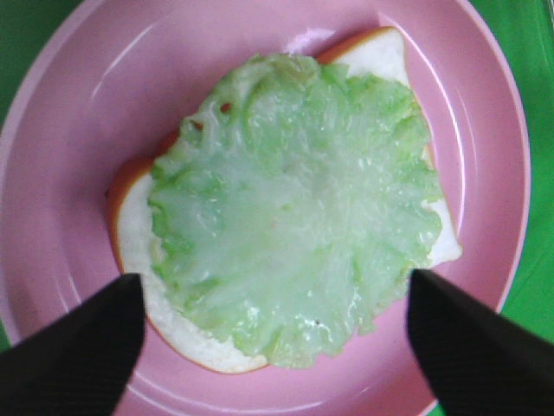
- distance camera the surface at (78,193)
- about 14.2 centimetres
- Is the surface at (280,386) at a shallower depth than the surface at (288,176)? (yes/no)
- no
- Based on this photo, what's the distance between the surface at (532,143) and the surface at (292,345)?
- about 17.3 centimetres
